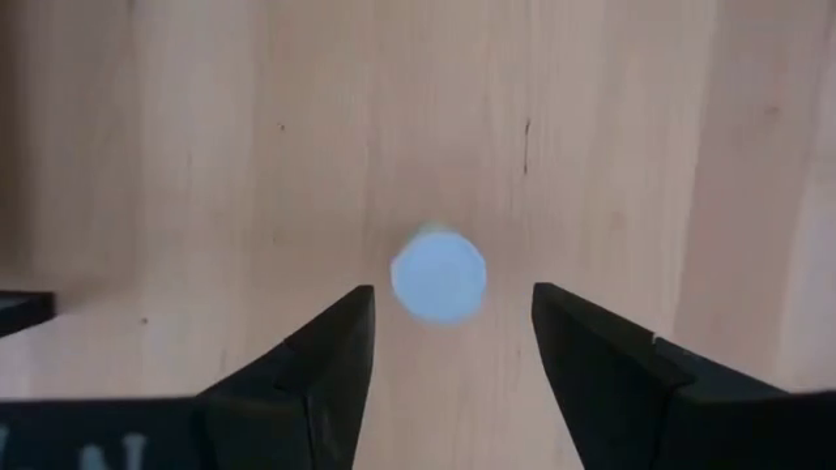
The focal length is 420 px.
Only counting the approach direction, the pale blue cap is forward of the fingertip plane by 15 mm.
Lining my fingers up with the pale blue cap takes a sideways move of 5 mm left.
